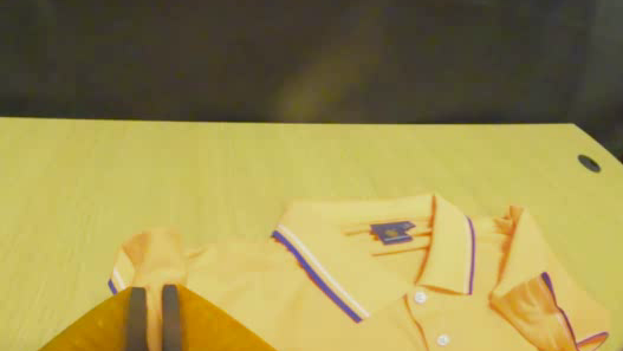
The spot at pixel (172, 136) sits 15.3 inches from the camera.
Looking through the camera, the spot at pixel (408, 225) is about 12.8 inches away.
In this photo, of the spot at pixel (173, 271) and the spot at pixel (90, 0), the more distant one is the spot at pixel (90, 0).
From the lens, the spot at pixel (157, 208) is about 11.5 inches away.
